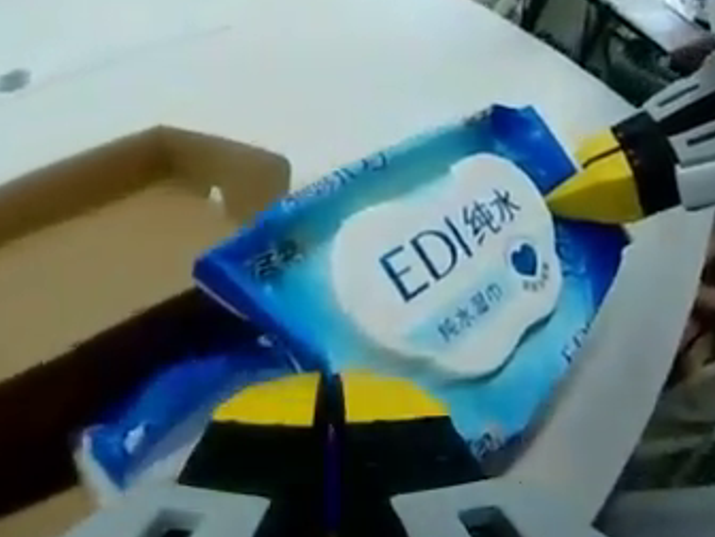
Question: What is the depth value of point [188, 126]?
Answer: Depth: 346 millimeters.

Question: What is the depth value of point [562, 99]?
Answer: Depth: 507 millimeters.

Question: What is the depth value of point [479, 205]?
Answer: Depth: 173 millimeters.

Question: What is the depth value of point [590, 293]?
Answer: Depth: 186 millimeters.

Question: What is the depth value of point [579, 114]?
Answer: Depth: 496 millimeters.

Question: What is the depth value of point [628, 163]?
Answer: Depth: 167 millimeters.

